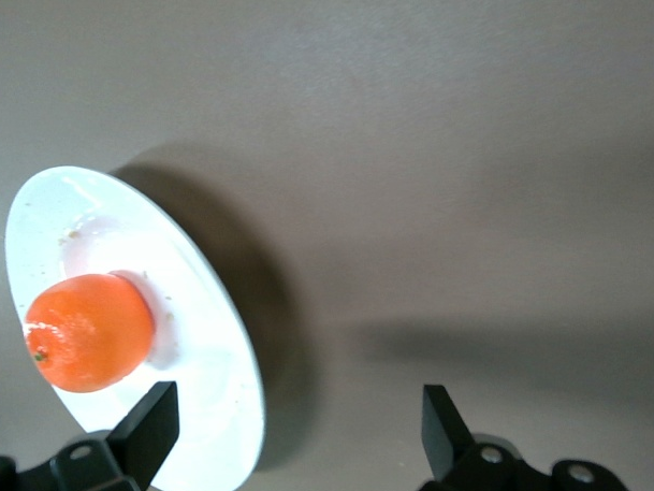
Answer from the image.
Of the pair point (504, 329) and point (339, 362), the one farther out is point (339, 362).
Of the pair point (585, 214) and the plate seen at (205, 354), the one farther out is the plate seen at (205, 354).
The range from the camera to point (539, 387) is 170 mm.
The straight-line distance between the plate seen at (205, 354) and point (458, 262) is 168 mm.
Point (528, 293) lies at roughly 160 mm from the camera.
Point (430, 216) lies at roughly 170 mm from the camera.
